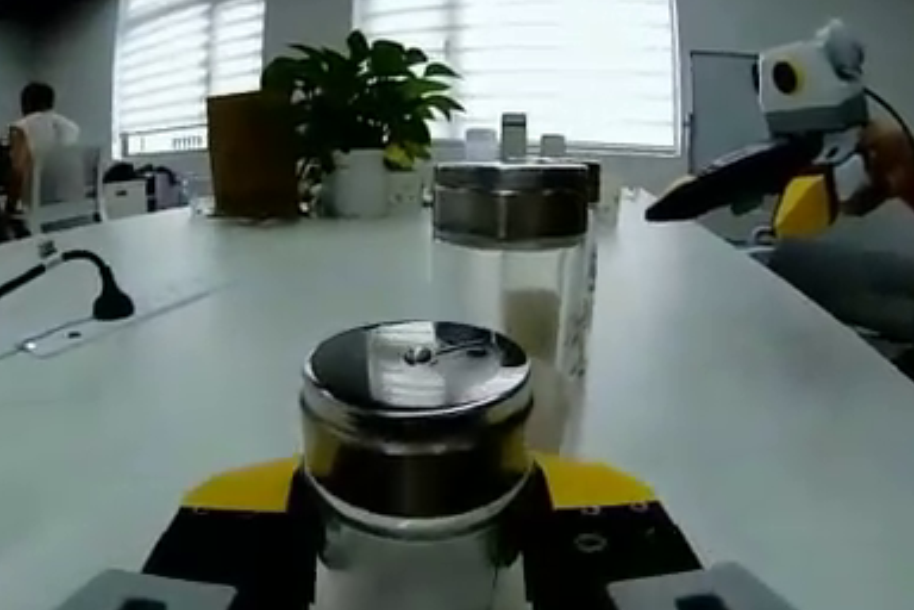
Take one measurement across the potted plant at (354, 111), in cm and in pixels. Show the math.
Physical span ~ 34.4 cm
Edge pixels: (281, 55), (419, 161)
Apparent span = sqrt((419 - 281)**2 + (161 - 55)**2) = 174 px
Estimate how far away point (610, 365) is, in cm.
28.3
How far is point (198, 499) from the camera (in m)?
0.08
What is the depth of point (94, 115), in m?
3.56
